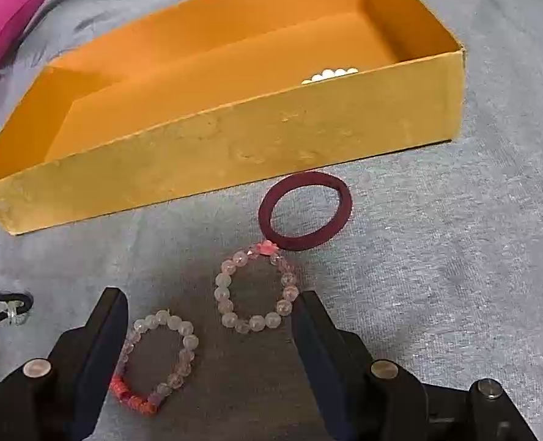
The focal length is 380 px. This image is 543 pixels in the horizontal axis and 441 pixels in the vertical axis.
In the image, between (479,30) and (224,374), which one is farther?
(479,30)

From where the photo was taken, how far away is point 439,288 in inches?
6.52

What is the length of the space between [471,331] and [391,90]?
0.12 m

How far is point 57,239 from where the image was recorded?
0.844 feet

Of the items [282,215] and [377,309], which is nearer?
[377,309]

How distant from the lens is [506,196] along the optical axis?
0.18 m

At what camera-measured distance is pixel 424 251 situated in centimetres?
17.9

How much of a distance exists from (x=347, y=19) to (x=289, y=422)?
337 millimetres

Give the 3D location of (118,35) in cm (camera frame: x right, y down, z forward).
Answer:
(-15.2, -19.2, 32.9)

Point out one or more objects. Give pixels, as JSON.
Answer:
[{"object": "white bead string", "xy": [329, 76]}]

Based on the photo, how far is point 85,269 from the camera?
23.0 cm

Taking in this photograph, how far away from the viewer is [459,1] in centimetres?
29.1

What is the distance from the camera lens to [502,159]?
19.4 cm

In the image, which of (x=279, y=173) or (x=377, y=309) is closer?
(x=377, y=309)

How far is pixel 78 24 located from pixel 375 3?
49.8cm

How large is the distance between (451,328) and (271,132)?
13.6 cm

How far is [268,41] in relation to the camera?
33.2cm

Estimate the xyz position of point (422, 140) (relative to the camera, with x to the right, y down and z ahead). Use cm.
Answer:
(9.3, -4.6, 21.0)
